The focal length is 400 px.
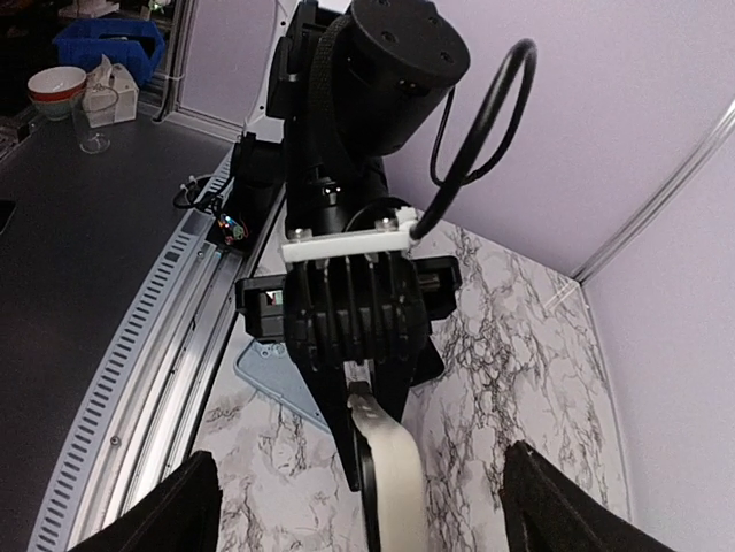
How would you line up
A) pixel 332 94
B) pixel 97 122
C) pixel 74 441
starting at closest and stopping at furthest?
pixel 332 94, pixel 74 441, pixel 97 122

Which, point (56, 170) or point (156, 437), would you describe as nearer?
point (156, 437)

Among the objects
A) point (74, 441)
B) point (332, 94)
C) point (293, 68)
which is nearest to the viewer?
point (332, 94)

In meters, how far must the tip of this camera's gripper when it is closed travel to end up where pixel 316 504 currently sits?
0.343

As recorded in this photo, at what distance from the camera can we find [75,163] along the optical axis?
20.50 inches

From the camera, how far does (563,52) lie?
0.556 meters

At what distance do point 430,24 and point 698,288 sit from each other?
763 mm

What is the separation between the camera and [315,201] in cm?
18.7

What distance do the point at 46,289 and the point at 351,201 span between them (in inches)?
17.32

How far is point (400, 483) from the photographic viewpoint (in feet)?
0.276

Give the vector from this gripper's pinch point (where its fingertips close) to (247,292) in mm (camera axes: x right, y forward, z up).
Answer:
(-48, 70, 44)

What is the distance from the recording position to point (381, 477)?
8.5 cm

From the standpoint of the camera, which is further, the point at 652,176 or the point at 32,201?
the point at 652,176

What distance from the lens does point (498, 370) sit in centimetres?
59.2

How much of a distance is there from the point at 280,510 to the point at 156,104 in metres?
0.751

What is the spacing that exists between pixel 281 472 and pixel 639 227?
88.8cm

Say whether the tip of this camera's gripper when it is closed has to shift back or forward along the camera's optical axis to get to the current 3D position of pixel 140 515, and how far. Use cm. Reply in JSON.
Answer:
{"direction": "back", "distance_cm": 3.4}

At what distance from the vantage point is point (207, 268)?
508 millimetres

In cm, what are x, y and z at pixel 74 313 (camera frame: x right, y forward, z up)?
(-34.1, 39.1, -4.8)

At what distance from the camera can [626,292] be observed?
75.0 centimetres

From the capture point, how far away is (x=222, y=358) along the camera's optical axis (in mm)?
440

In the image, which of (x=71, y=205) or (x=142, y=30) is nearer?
(x=71, y=205)

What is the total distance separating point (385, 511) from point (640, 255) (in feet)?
3.022

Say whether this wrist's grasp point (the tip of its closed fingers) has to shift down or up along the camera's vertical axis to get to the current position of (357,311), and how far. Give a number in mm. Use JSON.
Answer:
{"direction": "up", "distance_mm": 43}

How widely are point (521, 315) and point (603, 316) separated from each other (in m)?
0.280

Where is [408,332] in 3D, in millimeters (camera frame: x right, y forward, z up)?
(12, 92, -14)

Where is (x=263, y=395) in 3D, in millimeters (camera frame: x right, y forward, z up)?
(-108, 432, -139)
